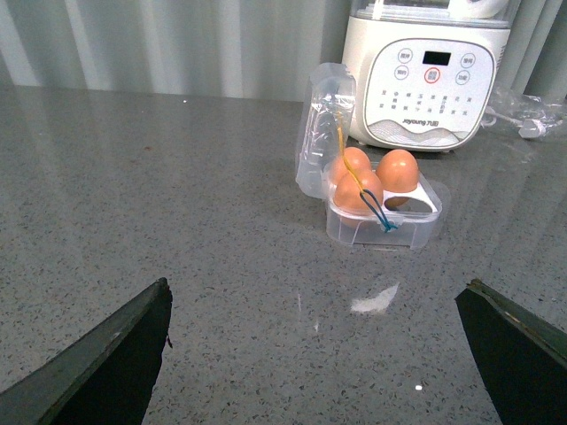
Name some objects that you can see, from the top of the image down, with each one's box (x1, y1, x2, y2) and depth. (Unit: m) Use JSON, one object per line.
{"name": "white egg cooker", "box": [343, 0, 520, 151], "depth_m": 0.432}
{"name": "clear plastic bag", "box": [481, 82, 567, 139], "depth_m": 0.630}
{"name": "brown egg", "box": [330, 147, 371, 185], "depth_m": 0.333}
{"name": "brown egg", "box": [376, 150, 419, 193], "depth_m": 0.337}
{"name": "brown egg", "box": [333, 169, 384, 215], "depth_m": 0.302}
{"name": "clear plastic egg carton", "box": [326, 174, 442, 249], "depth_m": 0.302}

